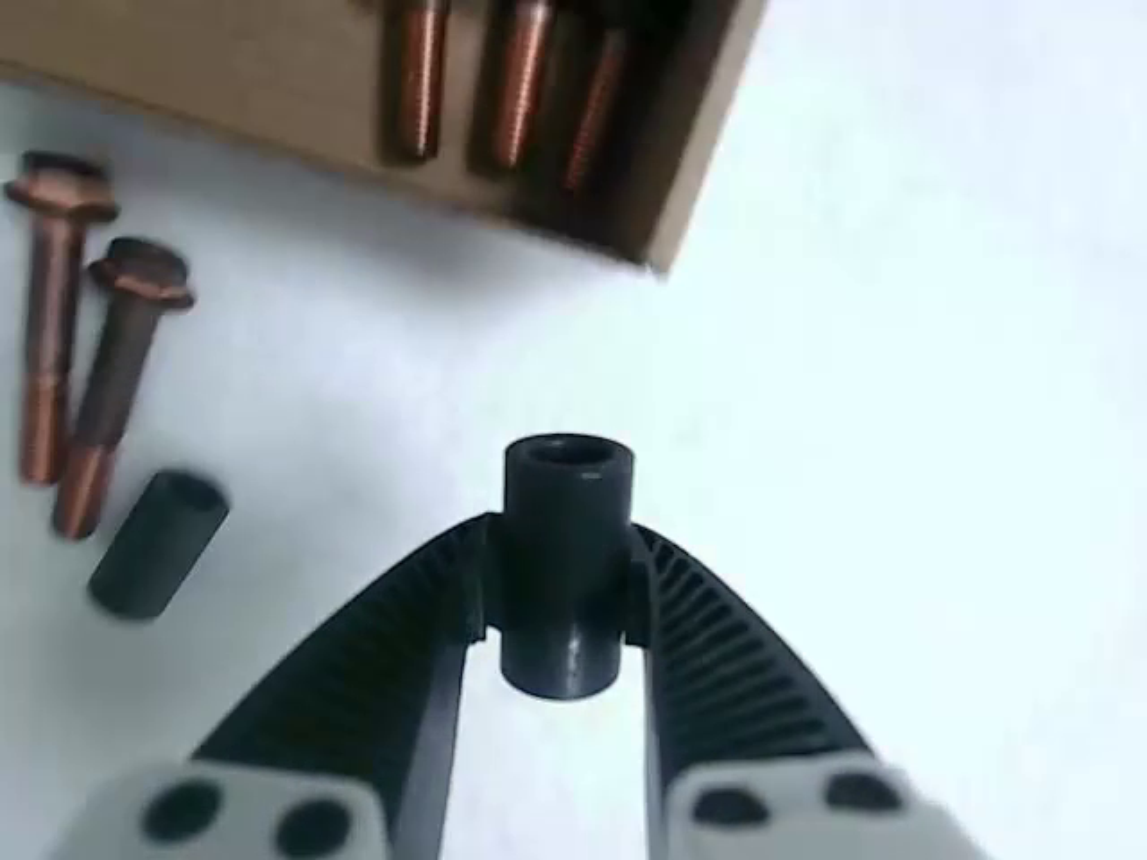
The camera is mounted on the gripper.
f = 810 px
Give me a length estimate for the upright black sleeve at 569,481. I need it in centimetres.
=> 4.2 cm
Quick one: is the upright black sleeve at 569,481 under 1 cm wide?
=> No
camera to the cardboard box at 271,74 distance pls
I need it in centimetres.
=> 16.3 cm
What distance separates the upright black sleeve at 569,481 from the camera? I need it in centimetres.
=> 11.8 cm
